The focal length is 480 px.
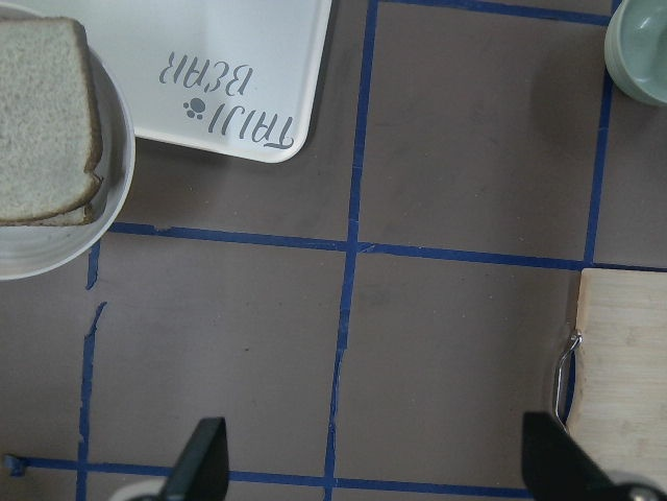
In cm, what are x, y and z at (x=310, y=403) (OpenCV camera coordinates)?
(-2.5, 15.1, 48.1)

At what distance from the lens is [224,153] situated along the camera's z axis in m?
0.45

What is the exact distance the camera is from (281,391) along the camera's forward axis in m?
0.48

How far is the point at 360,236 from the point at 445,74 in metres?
0.17

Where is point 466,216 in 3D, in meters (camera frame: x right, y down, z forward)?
(0.127, -0.033, 0.473)

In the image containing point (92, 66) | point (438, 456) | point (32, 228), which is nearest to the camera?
point (92, 66)

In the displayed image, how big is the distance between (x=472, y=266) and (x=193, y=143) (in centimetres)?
29.3

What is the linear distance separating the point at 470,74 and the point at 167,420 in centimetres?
44.5

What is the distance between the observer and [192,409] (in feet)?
1.56

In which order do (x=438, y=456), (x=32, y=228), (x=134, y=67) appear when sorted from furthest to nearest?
1. (x=438, y=456)
2. (x=134, y=67)
3. (x=32, y=228)

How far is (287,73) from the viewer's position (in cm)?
45.5

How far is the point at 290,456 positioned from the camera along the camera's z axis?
1.589 ft

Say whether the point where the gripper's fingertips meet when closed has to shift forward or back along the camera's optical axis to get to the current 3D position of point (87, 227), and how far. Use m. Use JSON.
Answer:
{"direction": "forward", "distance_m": 0.192}

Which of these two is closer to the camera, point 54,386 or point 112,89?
point 112,89

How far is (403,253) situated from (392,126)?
0.400ft

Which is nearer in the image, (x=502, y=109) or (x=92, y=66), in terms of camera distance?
(x=92, y=66)

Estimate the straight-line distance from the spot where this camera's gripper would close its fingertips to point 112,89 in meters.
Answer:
0.30

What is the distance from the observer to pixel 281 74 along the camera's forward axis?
0.46 meters

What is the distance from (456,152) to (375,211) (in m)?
0.10

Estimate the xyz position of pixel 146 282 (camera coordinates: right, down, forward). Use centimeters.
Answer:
(-18.1, 3.0, 46.4)

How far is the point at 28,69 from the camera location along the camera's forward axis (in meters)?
0.31

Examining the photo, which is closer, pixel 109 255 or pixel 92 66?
pixel 92 66

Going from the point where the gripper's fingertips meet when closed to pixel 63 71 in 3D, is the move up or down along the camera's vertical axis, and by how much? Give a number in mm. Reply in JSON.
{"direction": "up", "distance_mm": 173}

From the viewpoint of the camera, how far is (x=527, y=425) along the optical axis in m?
0.14

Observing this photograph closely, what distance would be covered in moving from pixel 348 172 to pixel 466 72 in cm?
14.7

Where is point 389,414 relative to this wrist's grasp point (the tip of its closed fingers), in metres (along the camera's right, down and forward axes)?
(0.042, 0.106, 0.325)

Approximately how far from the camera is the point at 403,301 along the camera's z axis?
477 mm
